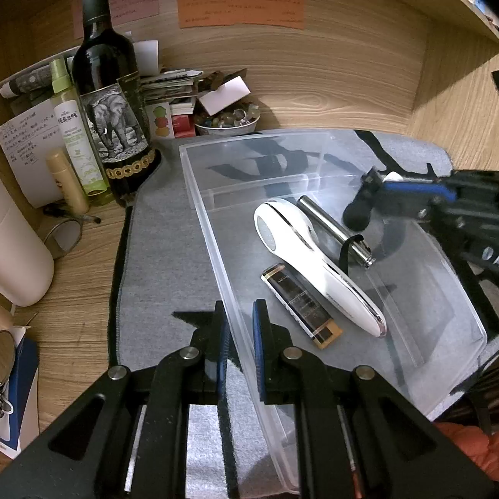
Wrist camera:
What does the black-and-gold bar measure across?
About 22mm.
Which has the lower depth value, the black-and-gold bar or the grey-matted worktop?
The black-and-gold bar.
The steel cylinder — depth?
About 223mm.
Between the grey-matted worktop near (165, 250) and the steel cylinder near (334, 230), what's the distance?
About 168mm.
